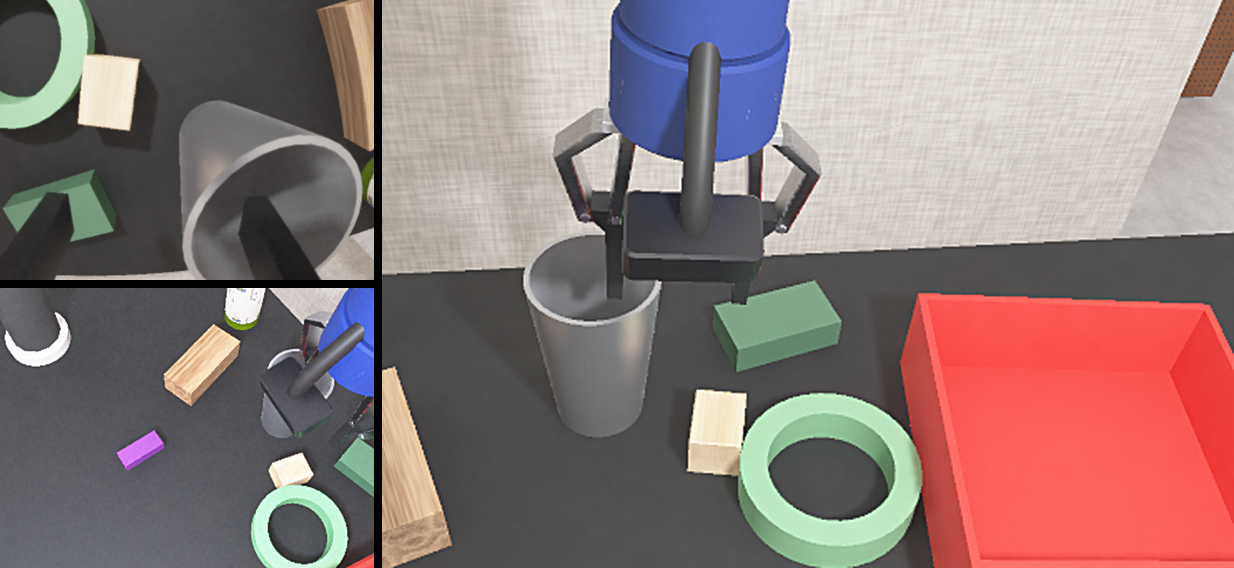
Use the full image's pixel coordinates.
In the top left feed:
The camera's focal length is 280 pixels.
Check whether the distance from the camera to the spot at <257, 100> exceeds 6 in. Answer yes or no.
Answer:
Yes
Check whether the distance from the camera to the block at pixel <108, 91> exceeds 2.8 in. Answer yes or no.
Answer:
Yes
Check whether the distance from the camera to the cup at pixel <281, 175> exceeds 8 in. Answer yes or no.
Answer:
No
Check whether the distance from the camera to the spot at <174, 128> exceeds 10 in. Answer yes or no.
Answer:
No
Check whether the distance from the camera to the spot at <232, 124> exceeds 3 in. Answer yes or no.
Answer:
Yes
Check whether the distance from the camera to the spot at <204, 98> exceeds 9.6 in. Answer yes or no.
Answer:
No
